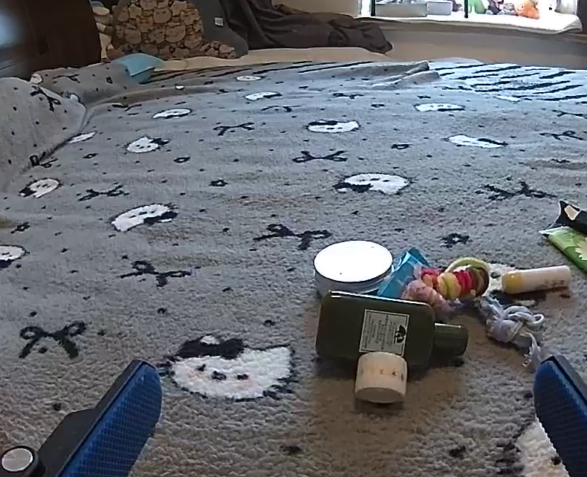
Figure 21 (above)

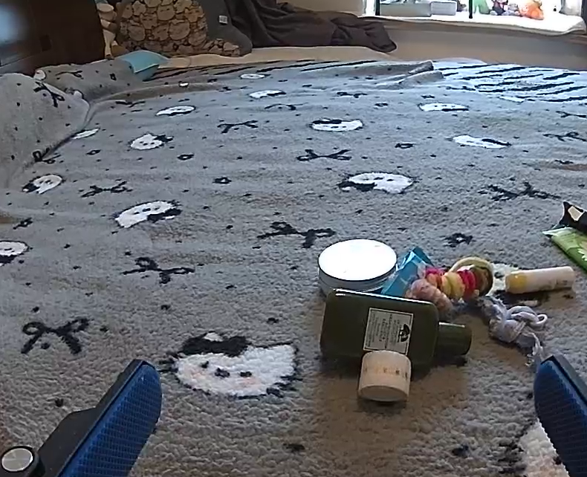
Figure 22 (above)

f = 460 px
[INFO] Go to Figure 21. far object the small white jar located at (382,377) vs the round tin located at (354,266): the round tin
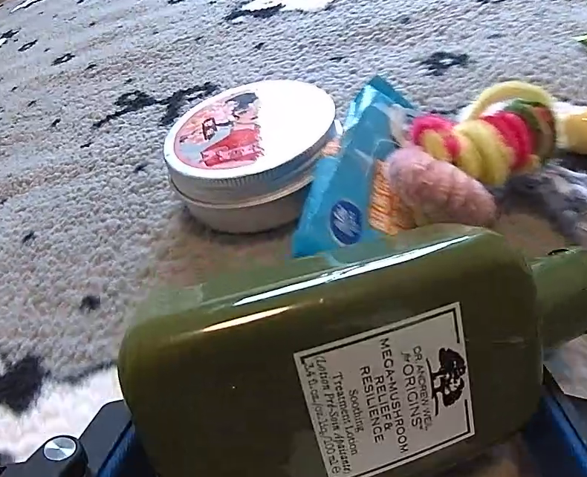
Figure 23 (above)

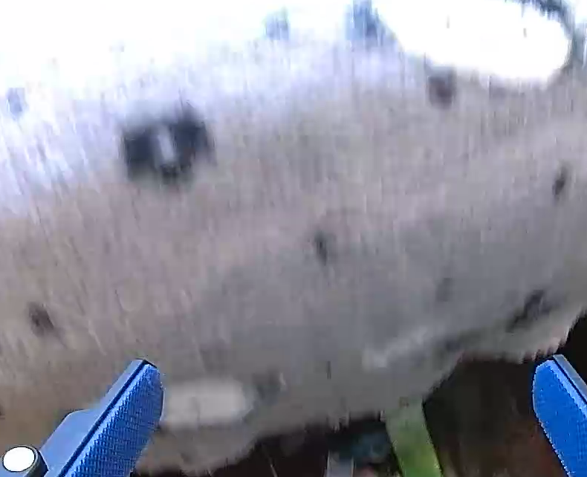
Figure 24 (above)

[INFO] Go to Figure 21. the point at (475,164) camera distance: 61 cm
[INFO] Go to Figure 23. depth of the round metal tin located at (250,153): 15 cm
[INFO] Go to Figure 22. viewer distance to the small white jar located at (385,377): 28 cm
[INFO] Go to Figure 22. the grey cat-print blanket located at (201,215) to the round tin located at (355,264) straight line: 25 cm
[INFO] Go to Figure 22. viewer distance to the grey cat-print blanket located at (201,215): 57 cm
